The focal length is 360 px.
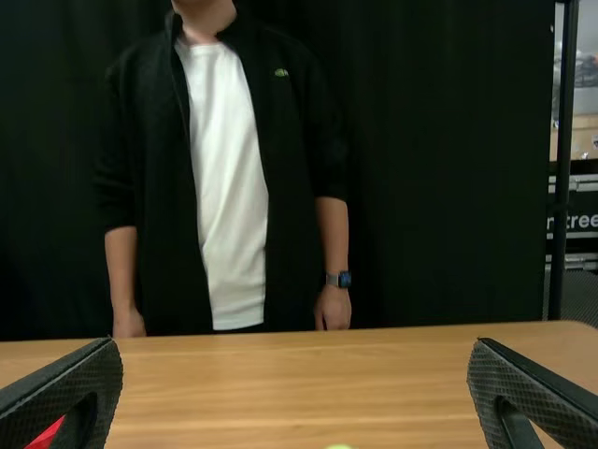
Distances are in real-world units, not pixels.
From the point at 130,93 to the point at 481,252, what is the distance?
895 mm

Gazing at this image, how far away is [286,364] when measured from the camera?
585mm

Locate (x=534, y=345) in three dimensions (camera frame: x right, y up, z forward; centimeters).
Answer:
(39.0, -19.3, 57.8)

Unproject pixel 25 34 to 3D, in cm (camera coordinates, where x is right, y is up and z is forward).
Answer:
(-60.4, 43.4, 81.2)

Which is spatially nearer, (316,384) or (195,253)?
(316,384)

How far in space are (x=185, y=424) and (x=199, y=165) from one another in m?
0.44

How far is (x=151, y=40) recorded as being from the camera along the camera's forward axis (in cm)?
70.9

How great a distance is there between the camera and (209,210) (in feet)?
2.31

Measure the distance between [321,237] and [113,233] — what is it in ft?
1.48

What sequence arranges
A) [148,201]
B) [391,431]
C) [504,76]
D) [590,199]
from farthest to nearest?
[590,199], [504,76], [148,201], [391,431]

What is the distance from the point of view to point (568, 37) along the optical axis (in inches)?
34.85

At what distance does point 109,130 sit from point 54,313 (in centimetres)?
50.2

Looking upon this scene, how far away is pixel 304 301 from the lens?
77.1cm

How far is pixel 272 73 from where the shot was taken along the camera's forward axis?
27.27 inches

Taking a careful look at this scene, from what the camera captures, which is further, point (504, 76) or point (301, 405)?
point (504, 76)

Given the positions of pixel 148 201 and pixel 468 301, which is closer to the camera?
pixel 148 201

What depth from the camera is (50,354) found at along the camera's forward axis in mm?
670

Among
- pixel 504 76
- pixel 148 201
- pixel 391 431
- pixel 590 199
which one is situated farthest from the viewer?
pixel 590 199

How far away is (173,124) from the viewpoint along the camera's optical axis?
0.67 m

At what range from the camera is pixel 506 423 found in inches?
3.15

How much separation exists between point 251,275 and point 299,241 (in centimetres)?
11.9

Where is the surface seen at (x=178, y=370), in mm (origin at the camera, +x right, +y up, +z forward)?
(-185, -235, 586)

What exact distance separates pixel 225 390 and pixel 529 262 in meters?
0.85
